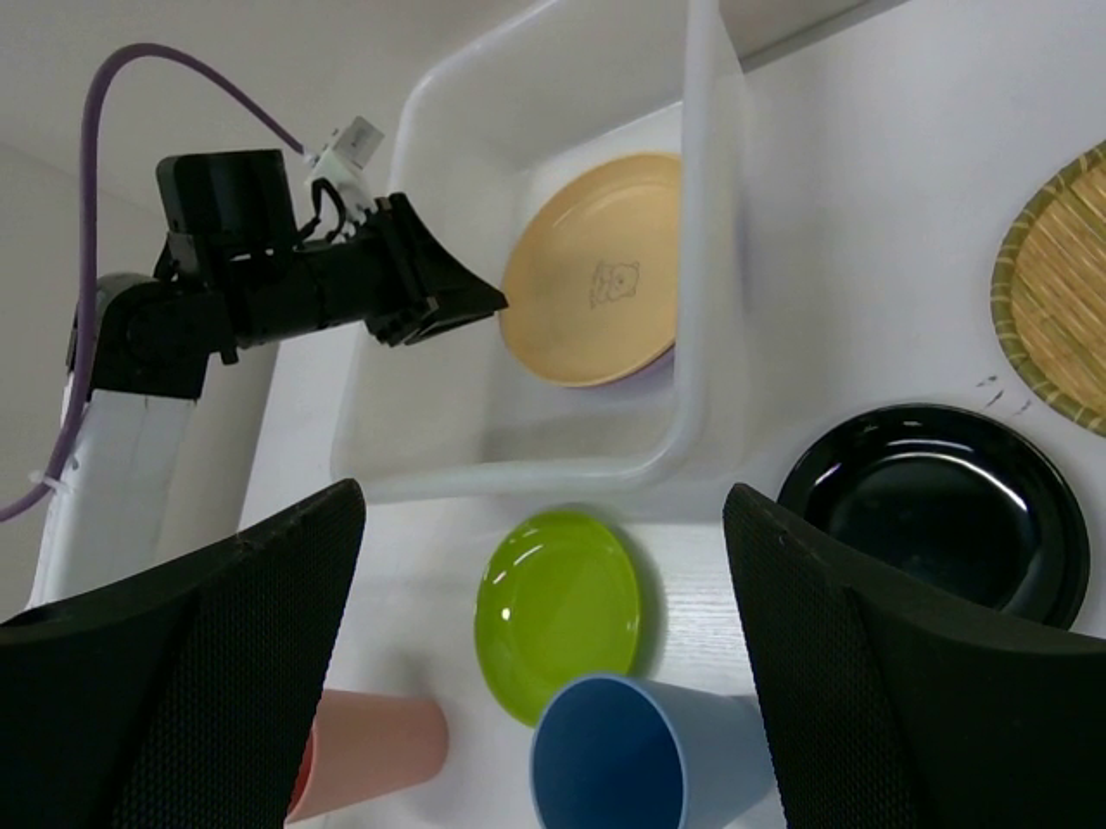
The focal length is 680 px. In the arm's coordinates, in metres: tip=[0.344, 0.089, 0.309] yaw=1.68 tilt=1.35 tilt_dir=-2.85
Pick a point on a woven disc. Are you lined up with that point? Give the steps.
Woven disc: at (1049, 272)
Where the gripper would land, going straight down: (905, 619)
Gap right in the image ≈ 0.106 m
Gap up in the image ≈ 0.164 m
Image right, in the arm's axes = (cos(yaw), sin(yaw)) = (cos(1.68), sin(1.68)) = (-0.109, 0.994)
Image up, in the arm's axes = (-sin(yaw), cos(yaw)) = (-0.994, -0.109)
Move = gap right × image right + gap up × image up = 0.106 × (-0.109, 0.994) + 0.164 × (-0.994, -0.109) = (-0.175, 0.087) m
Target = tip + move = (0.344, 0.089) + (-0.175, 0.087) = (0.169, 0.176) m
Length of the move = √((-0.175)² + 0.087²) = 0.195 m
Lined up (within 0.02 m)? 0.195 ≥ 0.02, so no
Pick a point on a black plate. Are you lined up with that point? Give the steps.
Black plate: at (935, 491)
Where the gripper would land, going straight down: (905, 619)
Gap right in the image ≈ 0.029 m
Gap up in the image ≈ 0.062 m
Image right, in the arm's axes = (cos(yaw), sin(yaw)) = (cos(1.68), sin(1.68)) = (-0.109, 0.994)
Image up, in the arm's axes = (-sin(yaw), cos(yaw)) = (-0.994, -0.109)
Move = gap right × image right + gap up × image up = 0.029 × (-0.109, 0.994) + 0.062 × (-0.994, -0.109) = (-0.065, 0.022) m
Target = tip + move = (0.344, 0.089) + (-0.065, 0.022) = (0.279, 0.111) m
Length of the move = √((-0.065)² + 0.022²) = 0.069 m
Lined up (within 0.02 m)? 0.069 ≥ 0.02, so no
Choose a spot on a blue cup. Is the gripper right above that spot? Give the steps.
Blue cup: at (631, 752)
Where the gripper would land, going straight down: (905, 619)
Gap right in the image ≈ -0.134 m
Gap up in the image ≈ -0.066 m
Image right, in the arm's axes = (cos(yaw), sin(yaw)) = (cos(1.68), sin(1.68)) = (-0.109, 0.994)
Image up, in the arm's axes = (-sin(yaw), cos(yaw)) = (-0.994, -0.109)
Move = gap right × image right + gap up × image up = -0.134 × (-0.109, 0.994) + (-0.066) × (-0.994, -0.109) = (0.080, -0.126) m
Target = tip + move = (0.344, 0.089) + (0.080, -0.126) = (0.424, -0.037) m
Length of the move = √(0.080² + (-0.126)²) = 0.149 m
Lined up (within 0.02 m)? 0.149 ≥ 0.02, so no
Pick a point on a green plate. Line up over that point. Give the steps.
Green plate: at (559, 603)
Where the gripper would land, going straight down: (905, 619)
Gap right in the image ≈ -0.230 m
Gap up in the image ≈ 0.025 m
Image right, in the arm's axes = (cos(yaw), sin(yaw)) = (cos(1.68), sin(1.68)) = (-0.109, 0.994)
Image up, in the arm's axes = (-sin(yaw), cos(yaw)) = (-0.994, -0.109)
Move = gap right × image right + gap up × image up = -0.230 × (-0.109, 0.994) + 0.025 × (-0.994, -0.109) = (0.000, -0.231) m
Target = tip + move = (0.344, 0.089) + (0.000, -0.231) = (0.344, -0.142) m
Length of the move = √(0.000² + (-0.231)²) = 0.231 m
Lined up already (within 0.02 m)? 0.231 ≥ 0.02, so no
